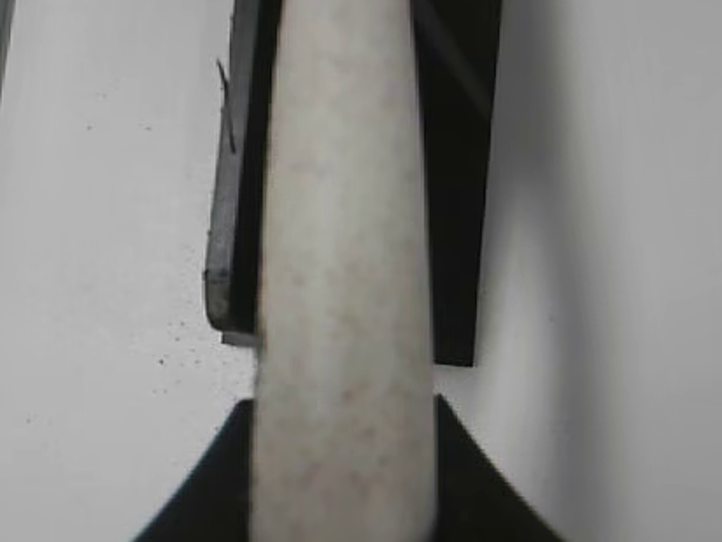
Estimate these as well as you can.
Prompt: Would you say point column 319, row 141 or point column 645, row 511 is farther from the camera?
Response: point column 645, row 511

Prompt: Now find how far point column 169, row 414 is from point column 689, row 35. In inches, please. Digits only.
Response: 7.7

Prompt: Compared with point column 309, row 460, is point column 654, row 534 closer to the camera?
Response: no

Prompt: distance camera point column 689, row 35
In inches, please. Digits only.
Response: 10.3

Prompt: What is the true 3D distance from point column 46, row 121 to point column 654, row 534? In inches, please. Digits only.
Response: 9.0

